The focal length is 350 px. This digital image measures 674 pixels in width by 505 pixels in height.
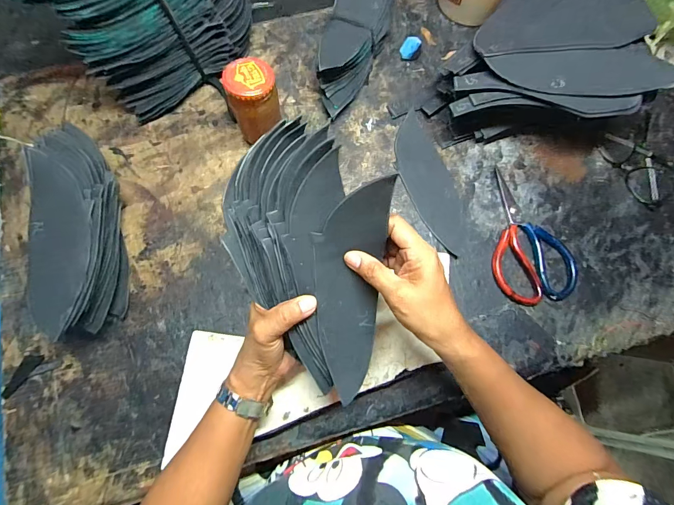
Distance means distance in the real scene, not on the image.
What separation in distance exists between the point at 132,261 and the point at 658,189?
2.419ft

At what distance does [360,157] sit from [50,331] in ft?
1.380

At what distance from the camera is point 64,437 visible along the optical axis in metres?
0.397

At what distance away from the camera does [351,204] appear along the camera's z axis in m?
0.291

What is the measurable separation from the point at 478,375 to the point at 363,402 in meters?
0.156

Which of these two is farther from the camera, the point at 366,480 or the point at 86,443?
the point at 86,443

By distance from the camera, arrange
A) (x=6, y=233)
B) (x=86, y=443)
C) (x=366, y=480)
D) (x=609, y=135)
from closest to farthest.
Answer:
1. (x=366, y=480)
2. (x=86, y=443)
3. (x=6, y=233)
4. (x=609, y=135)

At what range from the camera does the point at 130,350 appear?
0.425 metres

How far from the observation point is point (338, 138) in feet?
1.663

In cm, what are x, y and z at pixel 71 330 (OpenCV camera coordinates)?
(-32.9, 9.6, 42.8)

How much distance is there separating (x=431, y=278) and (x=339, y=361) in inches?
4.56

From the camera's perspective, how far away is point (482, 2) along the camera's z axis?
52.4cm

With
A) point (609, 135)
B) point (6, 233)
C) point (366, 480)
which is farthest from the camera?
point (609, 135)

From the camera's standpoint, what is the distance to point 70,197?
401mm

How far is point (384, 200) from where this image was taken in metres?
0.287

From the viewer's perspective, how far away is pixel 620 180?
0.500 metres

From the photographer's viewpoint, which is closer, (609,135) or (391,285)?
(391,285)

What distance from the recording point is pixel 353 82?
50.5 cm

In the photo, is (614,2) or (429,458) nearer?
(429,458)

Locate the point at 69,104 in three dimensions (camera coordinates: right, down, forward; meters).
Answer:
(-0.409, -0.227, 0.515)

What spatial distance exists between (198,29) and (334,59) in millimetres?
187

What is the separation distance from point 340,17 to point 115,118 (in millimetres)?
367

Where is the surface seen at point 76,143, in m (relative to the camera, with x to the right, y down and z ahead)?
(-0.325, -0.137, 0.422)
